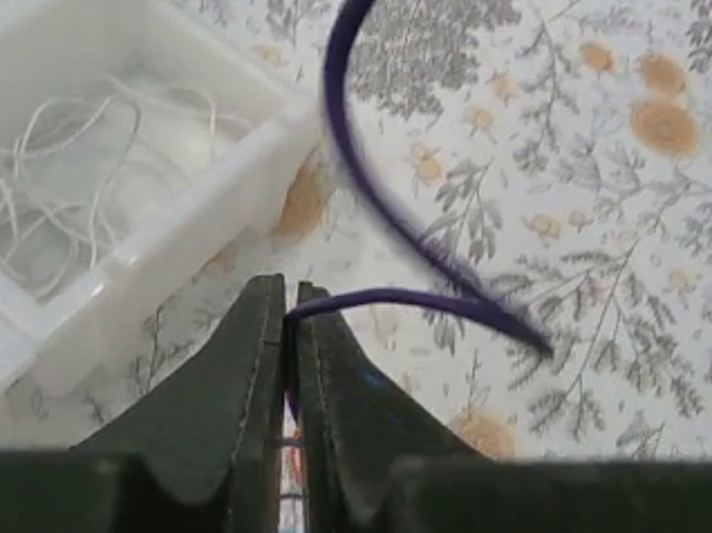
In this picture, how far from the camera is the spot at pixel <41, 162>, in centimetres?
Around 37.7 cm
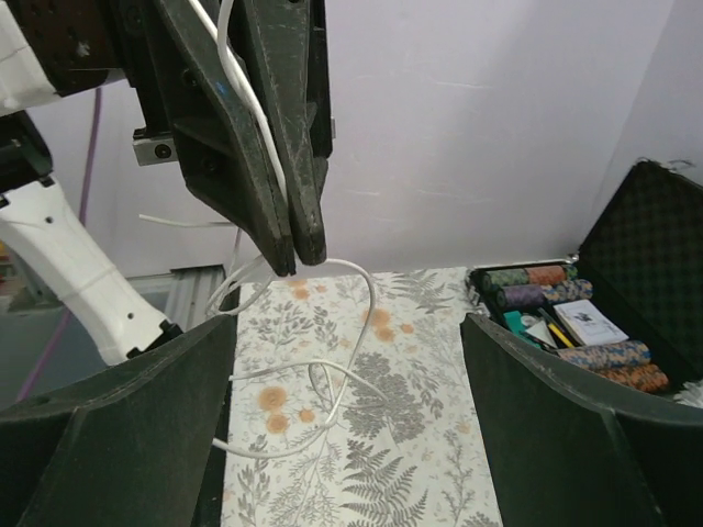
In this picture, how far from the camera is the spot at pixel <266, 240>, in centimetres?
Around 11.4 cm
